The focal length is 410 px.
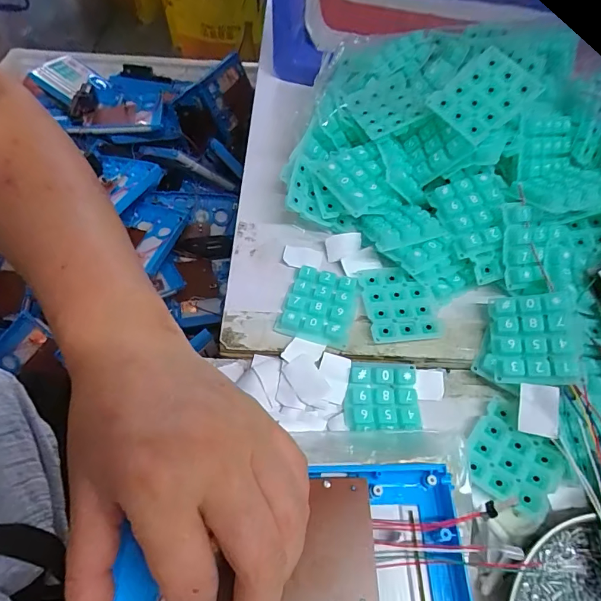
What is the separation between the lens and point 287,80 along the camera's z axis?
44.7 cm

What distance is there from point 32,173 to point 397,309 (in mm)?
243

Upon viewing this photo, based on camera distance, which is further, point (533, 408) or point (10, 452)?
point (10, 452)

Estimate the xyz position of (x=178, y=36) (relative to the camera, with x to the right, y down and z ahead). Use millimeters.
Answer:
(-439, -948, 1480)

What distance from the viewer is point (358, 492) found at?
0.682 feet

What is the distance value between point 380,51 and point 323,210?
152mm

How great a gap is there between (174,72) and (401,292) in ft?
2.902

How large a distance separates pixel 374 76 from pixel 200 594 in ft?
1.213

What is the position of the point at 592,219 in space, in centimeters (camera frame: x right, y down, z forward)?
(21.8, -6.1, 30.8)

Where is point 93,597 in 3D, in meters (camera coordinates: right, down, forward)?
(-0.084, 0.120, 0.167)

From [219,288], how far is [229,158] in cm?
25.2

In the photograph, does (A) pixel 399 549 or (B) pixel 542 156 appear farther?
(B) pixel 542 156

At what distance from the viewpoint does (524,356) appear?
0.260 meters

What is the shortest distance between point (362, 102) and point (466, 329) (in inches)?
7.68

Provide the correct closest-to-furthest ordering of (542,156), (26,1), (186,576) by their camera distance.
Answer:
(186,576)
(542,156)
(26,1)

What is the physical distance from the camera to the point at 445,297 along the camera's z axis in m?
0.299

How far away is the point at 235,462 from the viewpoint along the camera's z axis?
0.166m

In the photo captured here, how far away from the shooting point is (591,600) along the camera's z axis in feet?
0.702

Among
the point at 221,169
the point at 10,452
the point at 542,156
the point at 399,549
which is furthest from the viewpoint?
the point at 221,169

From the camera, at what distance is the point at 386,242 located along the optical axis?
0.289 m

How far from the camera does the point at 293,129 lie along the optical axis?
38.9 centimetres

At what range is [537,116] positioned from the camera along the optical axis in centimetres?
30.6

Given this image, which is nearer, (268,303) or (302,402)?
(302,402)
